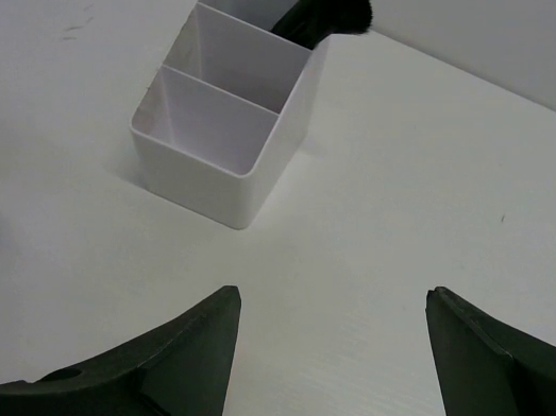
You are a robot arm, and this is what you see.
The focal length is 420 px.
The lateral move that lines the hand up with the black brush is 3 mm to the left.
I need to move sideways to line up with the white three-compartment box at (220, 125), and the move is 87 mm to the left.
